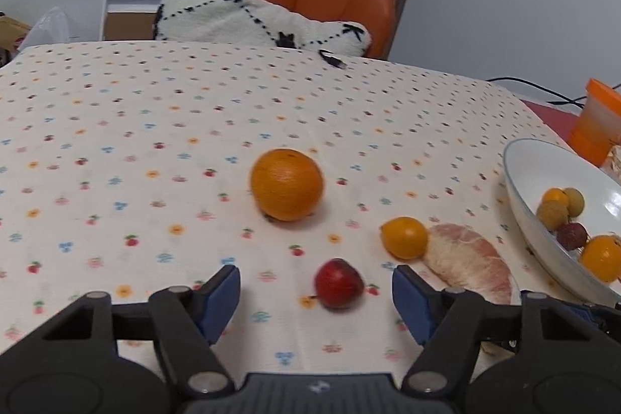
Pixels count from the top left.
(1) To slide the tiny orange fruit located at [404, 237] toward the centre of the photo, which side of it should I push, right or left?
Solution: Right.
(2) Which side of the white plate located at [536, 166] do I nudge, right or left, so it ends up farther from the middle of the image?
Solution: Left.
